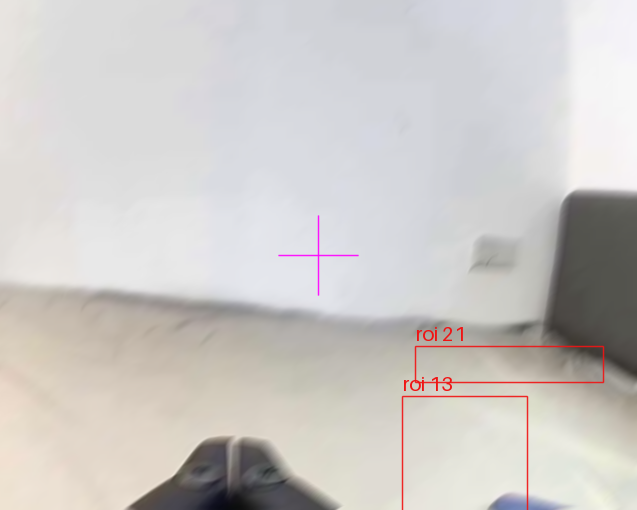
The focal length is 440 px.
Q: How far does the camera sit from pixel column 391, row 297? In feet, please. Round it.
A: 5 ft.
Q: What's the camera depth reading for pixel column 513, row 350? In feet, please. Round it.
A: 4 ft.
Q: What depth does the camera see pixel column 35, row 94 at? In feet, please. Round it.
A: 4 ft.
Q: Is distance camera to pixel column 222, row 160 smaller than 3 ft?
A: No.
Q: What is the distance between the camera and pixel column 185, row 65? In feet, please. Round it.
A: 4 ft.
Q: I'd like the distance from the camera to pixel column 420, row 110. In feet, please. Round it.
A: 4 ft.
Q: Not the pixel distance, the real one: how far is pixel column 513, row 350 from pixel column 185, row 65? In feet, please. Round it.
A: 4 ft.
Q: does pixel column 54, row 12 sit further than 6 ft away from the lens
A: No.
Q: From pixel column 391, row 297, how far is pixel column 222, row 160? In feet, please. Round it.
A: 2 ft.
